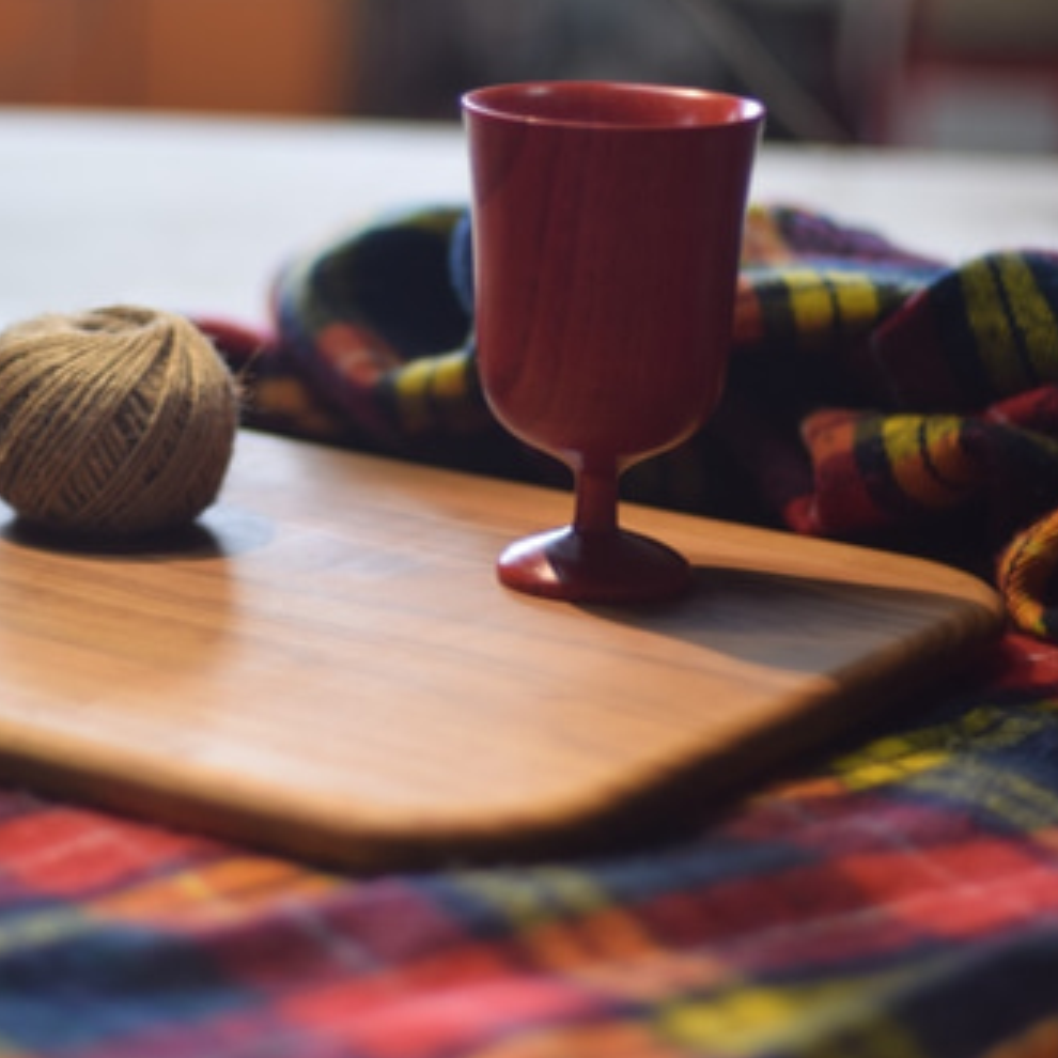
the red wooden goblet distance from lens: 0.920 meters
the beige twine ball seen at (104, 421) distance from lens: 0.976 meters
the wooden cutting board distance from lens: 0.910 meters
